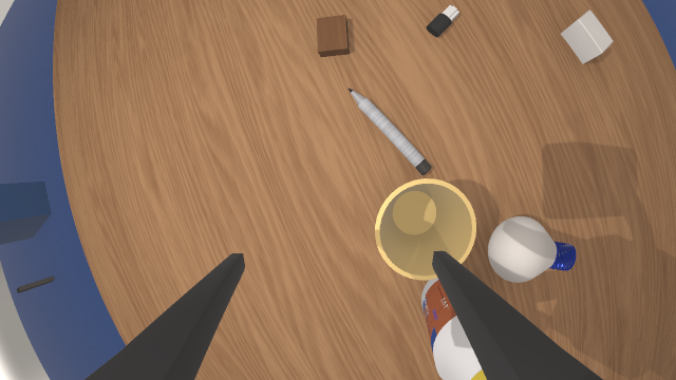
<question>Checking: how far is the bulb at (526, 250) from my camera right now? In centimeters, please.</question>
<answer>About 19.1 centimeters from the camera.</answer>
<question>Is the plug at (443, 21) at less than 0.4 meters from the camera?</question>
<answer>yep</answer>
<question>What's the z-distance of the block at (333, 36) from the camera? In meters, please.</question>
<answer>Around 0.247 meters.</answer>
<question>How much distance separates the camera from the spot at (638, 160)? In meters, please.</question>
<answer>Roughly 0.210 meters from the viewpoint.</answer>
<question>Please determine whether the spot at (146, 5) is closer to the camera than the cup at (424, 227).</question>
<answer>nope</answer>
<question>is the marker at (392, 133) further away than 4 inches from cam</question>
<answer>yep</answer>
